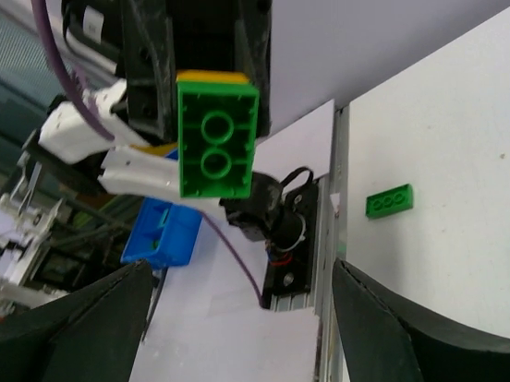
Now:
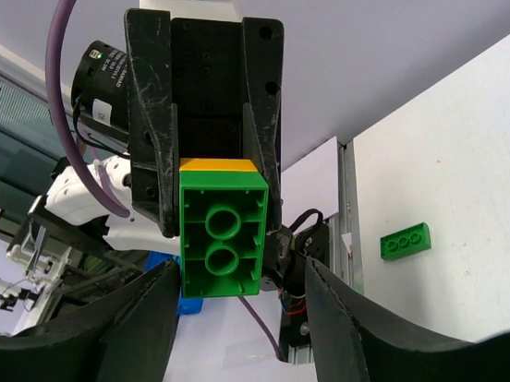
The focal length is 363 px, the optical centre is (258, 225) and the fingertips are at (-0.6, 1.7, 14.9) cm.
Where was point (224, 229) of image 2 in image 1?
[219, 135]
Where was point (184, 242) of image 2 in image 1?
[182, 141]
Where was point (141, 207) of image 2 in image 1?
[139, 123]
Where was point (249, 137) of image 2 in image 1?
[241, 54]
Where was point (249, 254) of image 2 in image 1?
[241, 159]
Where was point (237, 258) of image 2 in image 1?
[230, 162]
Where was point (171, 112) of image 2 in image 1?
[166, 26]
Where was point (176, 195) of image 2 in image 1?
[177, 100]
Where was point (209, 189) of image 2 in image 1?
[205, 94]
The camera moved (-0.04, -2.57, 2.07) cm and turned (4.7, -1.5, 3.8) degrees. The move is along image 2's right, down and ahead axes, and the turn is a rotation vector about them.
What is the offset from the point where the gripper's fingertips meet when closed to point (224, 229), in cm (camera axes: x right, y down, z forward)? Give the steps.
In image 1: (219, 135)
Lens distortion: small
Corrected for the turn = (219, 135) rotated by (-4.7, 1.5, -3.8) degrees = (224, 169)
Shift in y = 169 - 229 = -60 px
Pixels from centre = 169 - 225 = -56 px
Depth = (focal length * move down - pixels from centre * move ahead) / shift = (363 * (-2.57) - (-56) * 2.07) / (-60) = (-932.91 - (-115.92)) / (-60) = -816.99 / (-60) = 13.6 cm
Right of the camera = (x - centre x) * depth / focal length = (224 - 258) * 13.6 / 363 = -1.3 cm
Down from the camera = (y - centre y) * depth / focal length = (229 - 225) * 13.6 / 363 = 0.1 cm
From the fingertips = (right, down, depth) - fingertips = (-1.3, 0.1, 13.6) - (-0.6, 1.7, 14.9) = (-0.7, -1.6, -1.3) cm
If I closed now, would that point be between the fingertips? no
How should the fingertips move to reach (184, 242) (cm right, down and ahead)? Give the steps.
In image 1: (182, 141)
Lens distortion: small
Corrected for the turn = (182, 141) rotated by (-4.7, 1.5, -3.8) degrees = (189, 177)
Shift in y = 177 - 242 = -65 px
Pixels from centre = 177 - 225 = -48 px
Depth = (focal length * move down - pixels from centre * move ahead) / shift = (363 * (-2.57) - (-48) * 2.07) / (-65) = (-932.91 - (-99.36)) / (-65) = -833.55 / (-65) = 12.8 cm
Right of the camera = (x - centre x) * depth / focal length = (184 - 258) * 12.8 / 363 = -2.6 cm
Down from the camera = (y - centre y) * depth / focal length = (242 - 225) * 12.8 / 363 = 0.6 cm
From the fingertips = (right, down, depth) - fingertips = (-2.6, 0.6, 12.8) - (-0.6, 1.7, 14.9) = (-2.0, -1.1, -2.1) cm
If I closed now, would that point be between the fingertips? no
